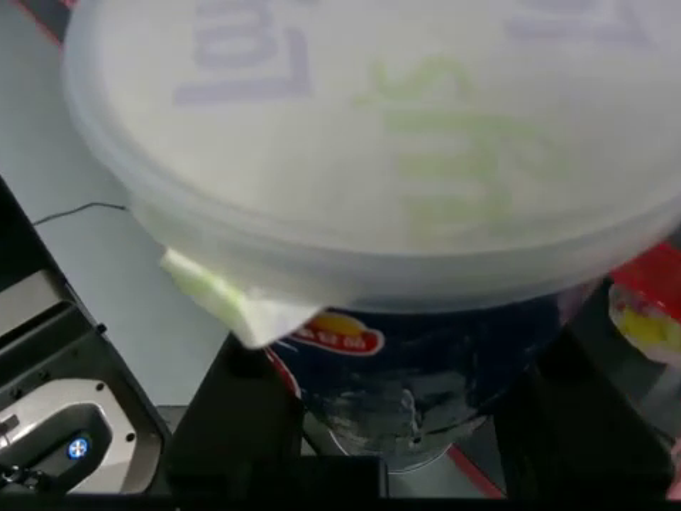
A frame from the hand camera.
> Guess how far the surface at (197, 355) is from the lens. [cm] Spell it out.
one hundred thirty-two centimetres
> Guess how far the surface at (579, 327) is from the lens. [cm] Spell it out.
seventy centimetres
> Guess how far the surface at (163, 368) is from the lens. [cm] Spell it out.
one hundred thirty-two centimetres
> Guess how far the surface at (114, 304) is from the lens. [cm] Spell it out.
one hundred forty-six centimetres
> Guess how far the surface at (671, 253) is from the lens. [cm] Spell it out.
twenty-eight centimetres
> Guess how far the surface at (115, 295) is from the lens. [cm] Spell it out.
one hundred forty-seven centimetres
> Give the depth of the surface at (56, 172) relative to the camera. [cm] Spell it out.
one hundred seventy-one centimetres
